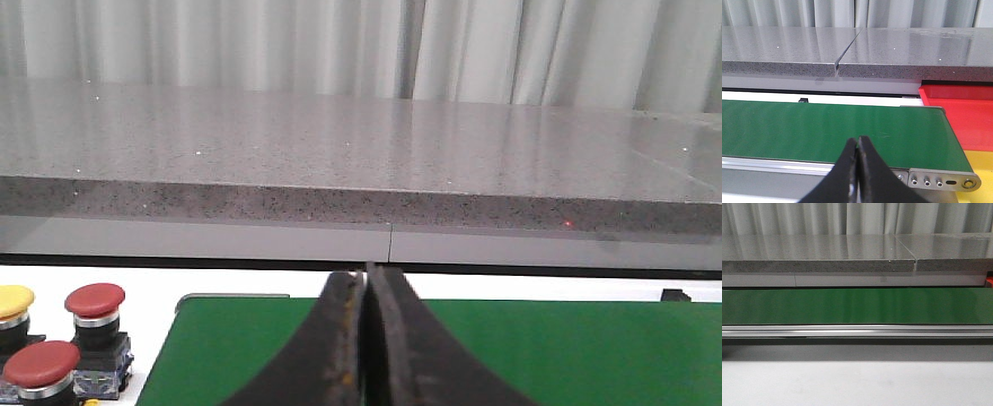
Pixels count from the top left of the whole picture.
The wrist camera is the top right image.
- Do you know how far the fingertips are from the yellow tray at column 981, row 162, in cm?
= 29.7
